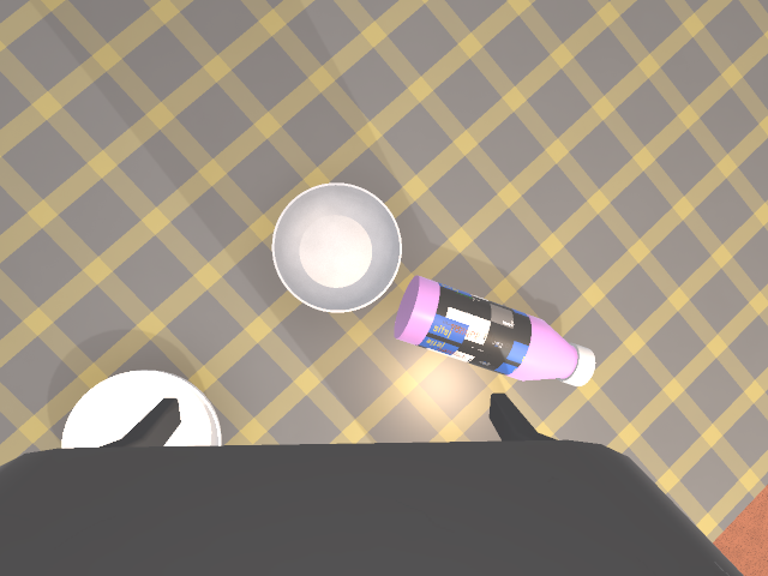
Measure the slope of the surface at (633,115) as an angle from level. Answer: 0°
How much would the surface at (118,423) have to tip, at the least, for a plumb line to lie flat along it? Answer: 90°
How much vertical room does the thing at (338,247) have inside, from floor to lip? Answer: 1.3 in
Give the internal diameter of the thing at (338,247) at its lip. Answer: 3.3 in
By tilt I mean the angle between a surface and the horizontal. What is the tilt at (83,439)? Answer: 54°
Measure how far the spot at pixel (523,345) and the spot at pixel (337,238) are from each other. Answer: 5.9 in
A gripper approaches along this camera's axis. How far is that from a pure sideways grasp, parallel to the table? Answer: 81°
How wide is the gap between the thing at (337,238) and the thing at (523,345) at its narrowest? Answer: 0.6 in
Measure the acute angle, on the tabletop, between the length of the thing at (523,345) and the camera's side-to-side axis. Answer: 19°
